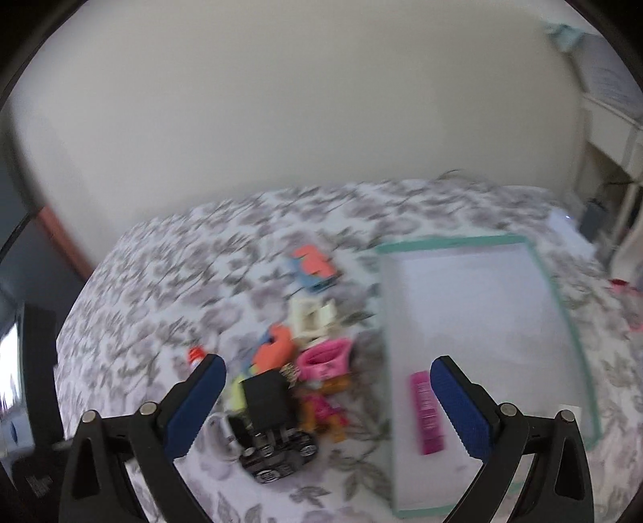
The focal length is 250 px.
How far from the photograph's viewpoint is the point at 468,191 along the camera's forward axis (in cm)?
39.4

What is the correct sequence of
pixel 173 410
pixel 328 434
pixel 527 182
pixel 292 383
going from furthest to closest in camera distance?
pixel 527 182 → pixel 292 383 → pixel 328 434 → pixel 173 410

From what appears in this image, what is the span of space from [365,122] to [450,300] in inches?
14.45

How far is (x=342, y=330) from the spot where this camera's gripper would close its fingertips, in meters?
0.143

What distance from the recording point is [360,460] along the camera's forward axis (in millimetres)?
178

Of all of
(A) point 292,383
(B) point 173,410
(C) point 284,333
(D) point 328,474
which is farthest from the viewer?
(C) point 284,333

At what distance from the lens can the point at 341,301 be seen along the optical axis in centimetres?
29.4

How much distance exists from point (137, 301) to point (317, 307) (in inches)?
14.66

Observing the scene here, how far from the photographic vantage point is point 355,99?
1.216 ft

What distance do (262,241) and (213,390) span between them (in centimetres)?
33.4

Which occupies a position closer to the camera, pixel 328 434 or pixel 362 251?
pixel 328 434

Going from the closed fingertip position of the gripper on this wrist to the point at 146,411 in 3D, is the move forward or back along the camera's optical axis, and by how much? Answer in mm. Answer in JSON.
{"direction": "back", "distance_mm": 71}

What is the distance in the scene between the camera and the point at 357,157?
460mm

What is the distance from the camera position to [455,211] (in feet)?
1.188

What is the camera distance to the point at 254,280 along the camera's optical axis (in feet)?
1.128

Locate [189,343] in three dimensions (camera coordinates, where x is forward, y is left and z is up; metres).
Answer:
(0.292, 0.185, -0.081)

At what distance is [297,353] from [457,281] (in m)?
0.209

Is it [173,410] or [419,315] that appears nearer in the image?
[173,410]

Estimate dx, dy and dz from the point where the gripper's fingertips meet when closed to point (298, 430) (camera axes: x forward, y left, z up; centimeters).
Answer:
(5.6, 2.4, -8.9)

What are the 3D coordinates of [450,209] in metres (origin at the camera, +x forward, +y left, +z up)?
(0.368, -0.211, 0.125)

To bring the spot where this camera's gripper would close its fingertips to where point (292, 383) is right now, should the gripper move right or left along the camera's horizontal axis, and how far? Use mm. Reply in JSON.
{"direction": "left", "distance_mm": 34}

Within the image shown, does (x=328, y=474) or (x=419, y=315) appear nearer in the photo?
(x=328, y=474)

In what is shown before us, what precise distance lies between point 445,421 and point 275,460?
153 millimetres

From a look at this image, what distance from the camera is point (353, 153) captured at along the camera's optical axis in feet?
1.489

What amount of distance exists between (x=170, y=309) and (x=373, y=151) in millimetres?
474

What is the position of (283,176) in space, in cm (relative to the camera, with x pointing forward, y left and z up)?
(51.5, 9.6, 24.0)

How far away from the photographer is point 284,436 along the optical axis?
0.177 metres
